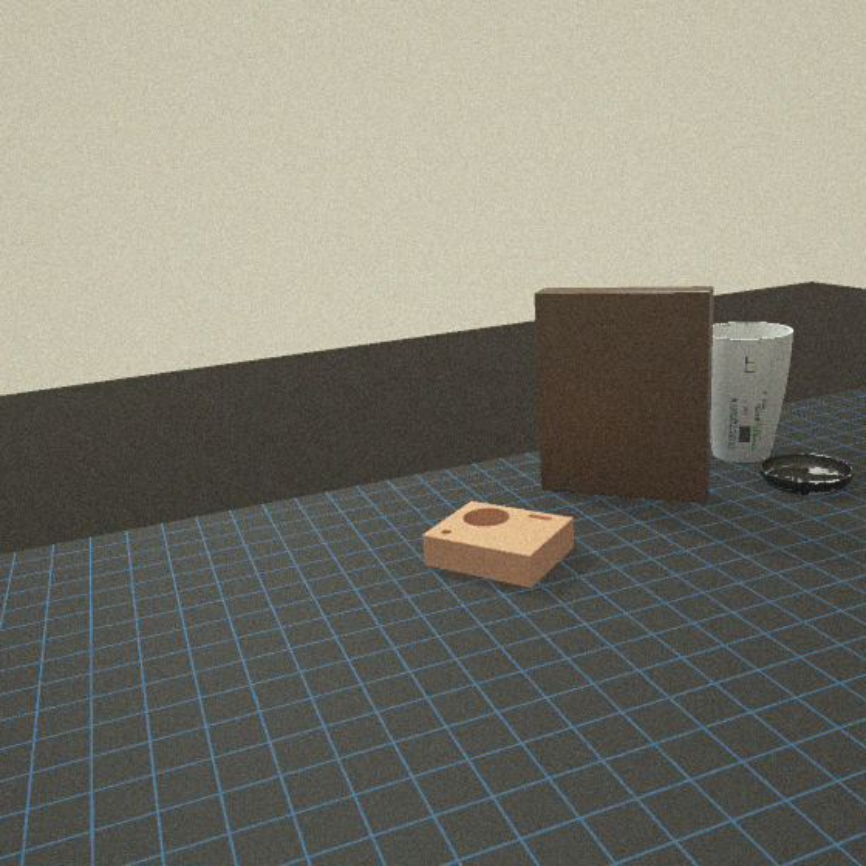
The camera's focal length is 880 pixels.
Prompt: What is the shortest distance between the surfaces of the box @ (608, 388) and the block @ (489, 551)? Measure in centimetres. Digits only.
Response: 9

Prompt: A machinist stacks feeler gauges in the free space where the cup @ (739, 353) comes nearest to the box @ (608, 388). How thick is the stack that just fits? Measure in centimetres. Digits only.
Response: 6

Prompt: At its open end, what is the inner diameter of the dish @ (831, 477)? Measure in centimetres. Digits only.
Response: 6

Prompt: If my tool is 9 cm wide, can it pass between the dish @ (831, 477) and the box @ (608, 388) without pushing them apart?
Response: no

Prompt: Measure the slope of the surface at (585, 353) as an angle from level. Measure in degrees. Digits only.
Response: 90

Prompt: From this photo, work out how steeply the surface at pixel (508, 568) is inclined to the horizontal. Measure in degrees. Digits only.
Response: 90

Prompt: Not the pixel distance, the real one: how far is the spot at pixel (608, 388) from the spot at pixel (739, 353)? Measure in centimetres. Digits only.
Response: 12

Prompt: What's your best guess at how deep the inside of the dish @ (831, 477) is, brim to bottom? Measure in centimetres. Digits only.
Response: 1

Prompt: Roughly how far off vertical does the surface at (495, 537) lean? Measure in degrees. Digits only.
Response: 90

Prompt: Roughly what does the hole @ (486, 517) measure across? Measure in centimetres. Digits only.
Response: 3

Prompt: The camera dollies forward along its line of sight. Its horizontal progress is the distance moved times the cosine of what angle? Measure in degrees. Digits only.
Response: 17

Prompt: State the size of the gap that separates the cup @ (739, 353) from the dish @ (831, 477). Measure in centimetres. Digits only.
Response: 2

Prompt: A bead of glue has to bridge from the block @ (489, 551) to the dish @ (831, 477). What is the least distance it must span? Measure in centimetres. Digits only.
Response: 18

